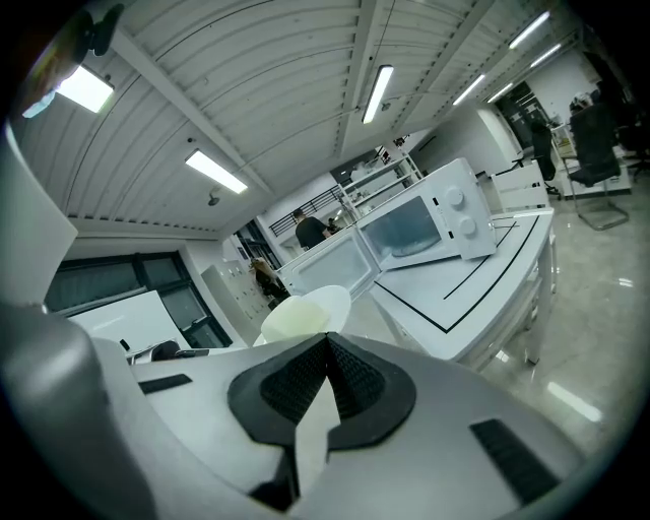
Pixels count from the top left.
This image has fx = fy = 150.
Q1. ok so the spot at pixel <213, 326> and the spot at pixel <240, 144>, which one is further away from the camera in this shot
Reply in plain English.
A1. the spot at pixel <213, 326>

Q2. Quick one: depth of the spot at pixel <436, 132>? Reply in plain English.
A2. Looks like 2.93 m.

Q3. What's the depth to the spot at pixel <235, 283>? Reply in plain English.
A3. Looks like 2.66 m.

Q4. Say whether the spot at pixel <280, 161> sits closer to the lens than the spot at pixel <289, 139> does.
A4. no

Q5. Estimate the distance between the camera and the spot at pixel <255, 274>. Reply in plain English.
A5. 3.87 m or so.

